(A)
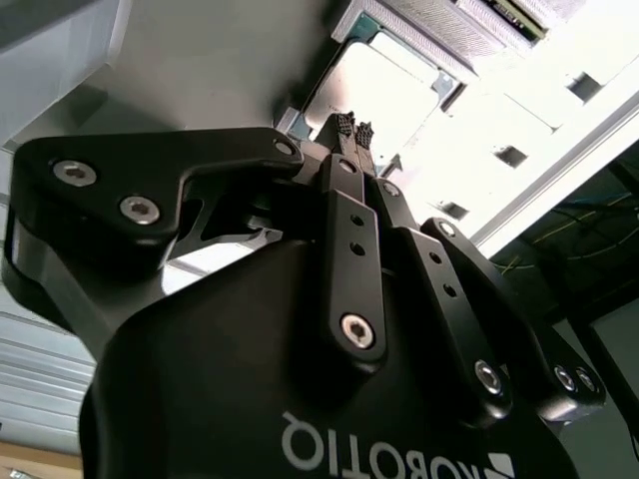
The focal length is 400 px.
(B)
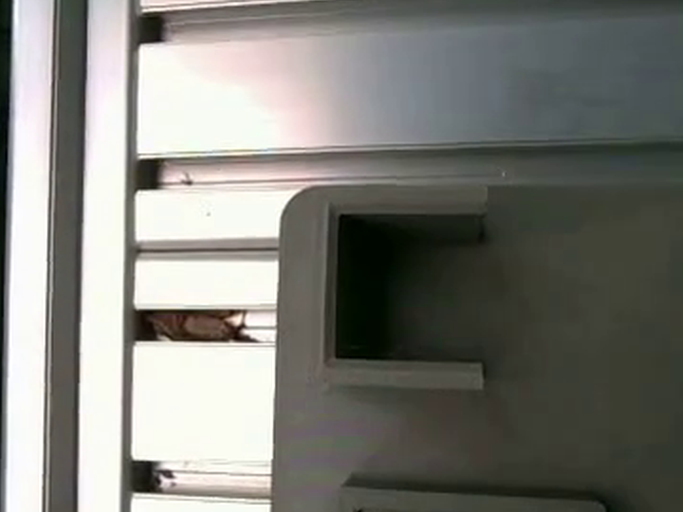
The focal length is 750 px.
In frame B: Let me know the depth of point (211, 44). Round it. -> Roughly 8 inches.
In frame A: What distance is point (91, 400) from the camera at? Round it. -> Roughly 2 inches.
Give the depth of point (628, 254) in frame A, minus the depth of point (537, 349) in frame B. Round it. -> 45 inches.
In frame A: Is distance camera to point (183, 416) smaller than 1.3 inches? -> No.
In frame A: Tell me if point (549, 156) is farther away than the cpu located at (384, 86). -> Yes.
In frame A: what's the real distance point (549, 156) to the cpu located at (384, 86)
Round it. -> Roughly 4 inches.
